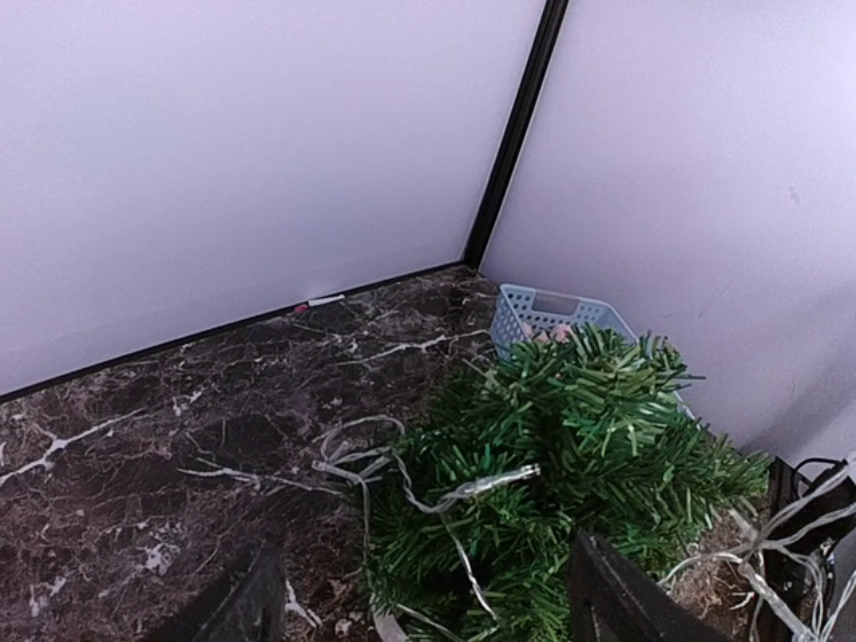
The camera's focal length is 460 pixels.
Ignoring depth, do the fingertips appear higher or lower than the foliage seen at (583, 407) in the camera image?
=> The fingertips are lower in the camera image.
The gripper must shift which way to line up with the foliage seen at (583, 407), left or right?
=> The answer is right.
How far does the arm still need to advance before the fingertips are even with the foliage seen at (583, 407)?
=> Something like 6.6 centimetres.
